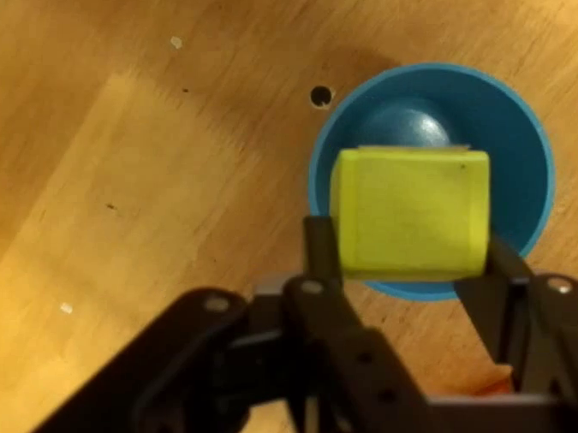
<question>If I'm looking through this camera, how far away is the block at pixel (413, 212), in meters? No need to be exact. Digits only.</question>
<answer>0.15</answer>
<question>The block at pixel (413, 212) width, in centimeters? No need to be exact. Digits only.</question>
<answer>4</answer>
